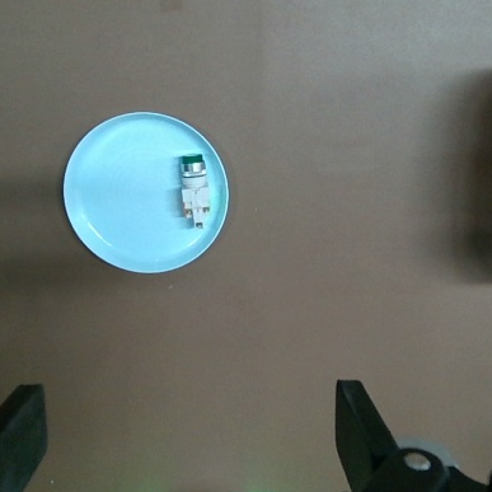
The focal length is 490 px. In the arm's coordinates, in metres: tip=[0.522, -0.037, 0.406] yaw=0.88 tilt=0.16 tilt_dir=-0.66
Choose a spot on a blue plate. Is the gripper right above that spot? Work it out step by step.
Blue plate: at (122, 176)
Going straight down, the gripper lands at: (212, 173)
Gap right in the picture ≈ -0.103 m
Gap up in the picture ≈ -0.002 m
Picture right, in the arm's axes = (cos(yaw), sin(yaw)) = (cos(0.88), sin(0.88)) = (0.637, 0.771)
Picture up, in the arm's axes = (-sin(yaw), cos(yaw)) = (-0.771, 0.637)
Move = gap right · picture right + gap up · picture up = -0.103 · (0.637, 0.771) + (-0.002) · (-0.771, 0.637) = (-0.064, -0.081) m
New position = tip + move = (0.522, -0.037) + (-0.064, -0.081) = (0.458, -0.118) m
Length of the move = √((-0.064)² + (-0.081)²) = 0.103 m
Lined up (within 0.02 m)? 0.103 ≥ 0.02, so no
